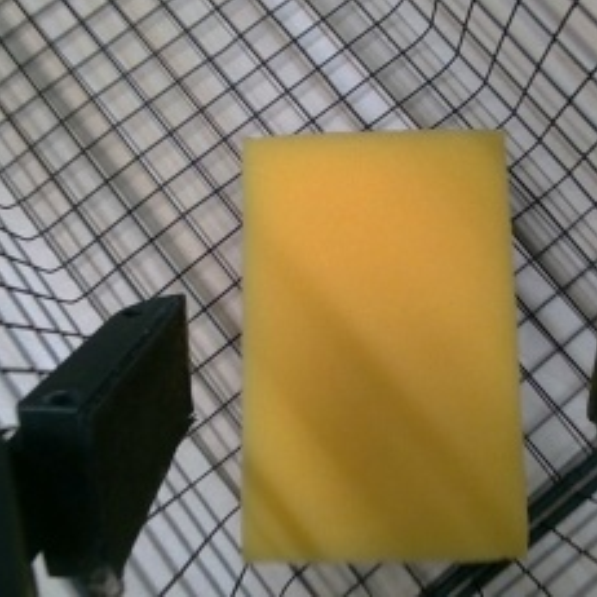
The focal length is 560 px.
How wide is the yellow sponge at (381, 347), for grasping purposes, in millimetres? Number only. 67
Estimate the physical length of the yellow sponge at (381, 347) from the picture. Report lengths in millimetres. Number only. 105
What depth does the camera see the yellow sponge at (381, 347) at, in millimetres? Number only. 138
